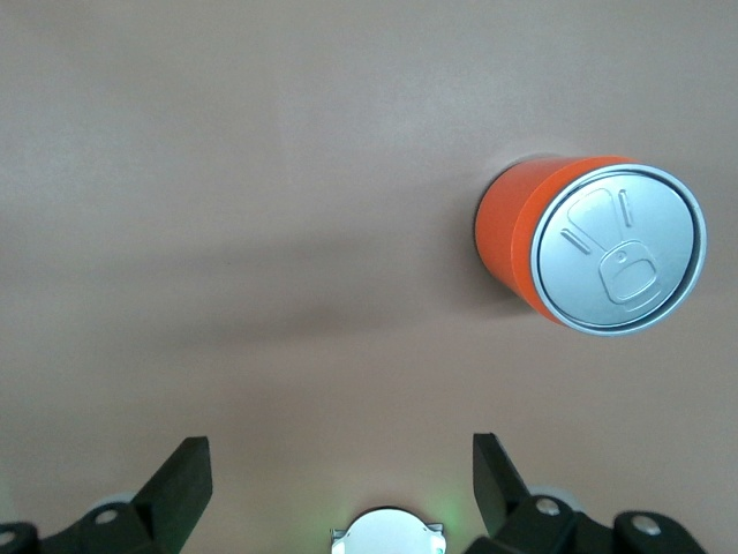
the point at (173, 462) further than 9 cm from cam Yep
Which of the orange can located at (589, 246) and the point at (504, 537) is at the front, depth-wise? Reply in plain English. In this photo, of the orange can located at (589, 246) and the point at (504, 537), the one closer to the camera is the point at (504, 537).
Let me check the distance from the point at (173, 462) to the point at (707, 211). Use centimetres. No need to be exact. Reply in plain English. Between the point at (173, 462) and the point at (707, 211), the distance is 71 cm.
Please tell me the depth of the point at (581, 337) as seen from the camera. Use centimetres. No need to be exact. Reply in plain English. The camera is separated from the point at (581, 337) by 65 cm.
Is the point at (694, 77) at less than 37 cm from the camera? Nope
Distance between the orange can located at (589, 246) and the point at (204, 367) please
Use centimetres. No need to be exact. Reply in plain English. The actual distance between the orange can located at (589, 246) and the point at (204, 367) is close to 54 cm.
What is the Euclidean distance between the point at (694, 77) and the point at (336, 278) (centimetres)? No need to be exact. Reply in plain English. From the point at (694, 77) to the point at (336, 278) it is 53 cm.
